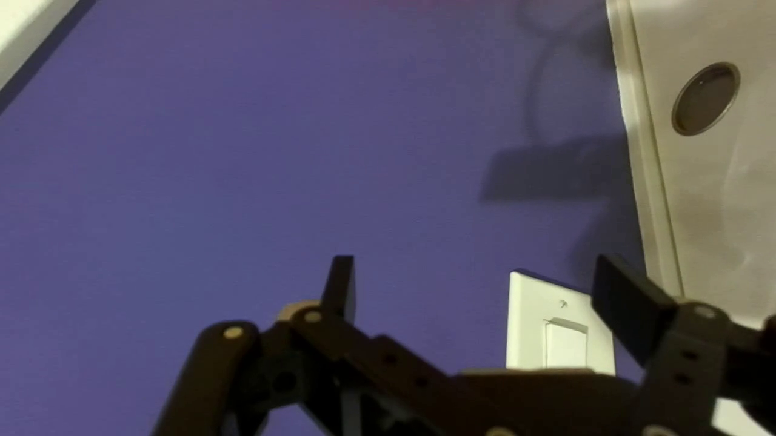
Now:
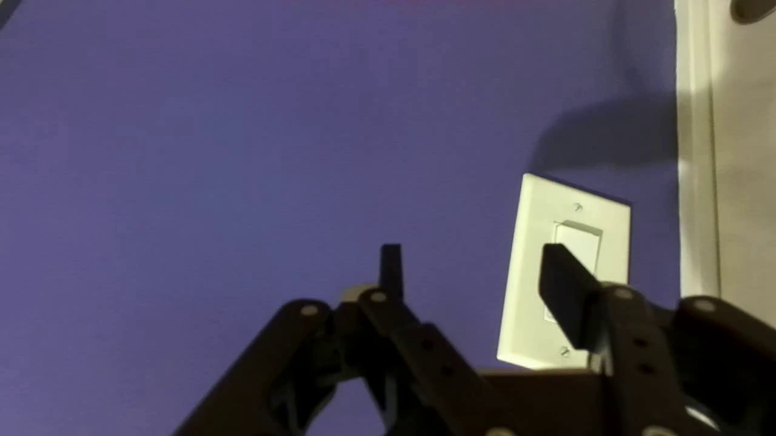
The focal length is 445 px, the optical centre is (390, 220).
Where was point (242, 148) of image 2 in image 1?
[236, 252]
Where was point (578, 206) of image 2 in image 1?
[563, 303]
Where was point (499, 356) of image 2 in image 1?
out of view
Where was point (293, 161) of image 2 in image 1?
[288, 265]
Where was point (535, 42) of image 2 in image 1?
[510, 146]
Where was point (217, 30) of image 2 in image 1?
[212, 134]
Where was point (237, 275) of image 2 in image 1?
hidden
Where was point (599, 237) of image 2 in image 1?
[585, 334]
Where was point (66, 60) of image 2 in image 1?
[52, 164]
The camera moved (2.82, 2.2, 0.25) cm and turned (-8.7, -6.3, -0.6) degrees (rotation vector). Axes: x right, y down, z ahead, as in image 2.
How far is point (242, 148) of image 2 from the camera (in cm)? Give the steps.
Match in image 1: (236, 252)
Lens distortion: small
Without the rotation = (236, 252) rotated by (8.7, 6.3, 0.6) degrees = (289, 183)
Shift in x = 289 - 242 = 47 px
Pixels from centre = 289 - 390 = -101 px
Depth = (focal length · move right - pixels from centre · move ahead) / shift = (445 · 2.82 - (-101) · 0.25) / 47 = (1254.9 - (-25.25)) / 47 = 1280.15 / 47 = 27.2 cm
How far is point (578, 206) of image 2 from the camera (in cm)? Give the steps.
Match in image 1: (563, 303)
Lens distortion: small
Without the rotation = (563, 303) rotated by (8.7, 6.3, 0.6) degrees = (618, 239)
Shift in x = 618 - 578 = 40 px
Pixels from centre = 618 - 390 = 228 px
Depth = (focal length · move right - pixels from centre · move ahead) / shift = (445 · 2.82 - 228 · 0.25) / 40 = (1254.9 - 57) / 40 = 1197.9 / 40 = 29.9 cm
